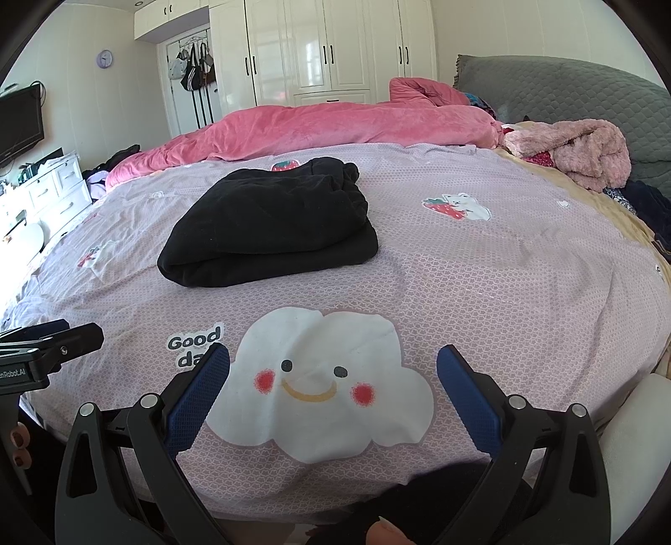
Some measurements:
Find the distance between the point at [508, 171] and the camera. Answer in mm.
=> 412
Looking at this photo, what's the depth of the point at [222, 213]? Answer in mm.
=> 217
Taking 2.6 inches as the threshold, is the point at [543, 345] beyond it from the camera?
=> Yes
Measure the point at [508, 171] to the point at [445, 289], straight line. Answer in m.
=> 0.437
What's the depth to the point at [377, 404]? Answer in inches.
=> 5.1
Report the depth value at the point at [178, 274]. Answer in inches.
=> 8.2
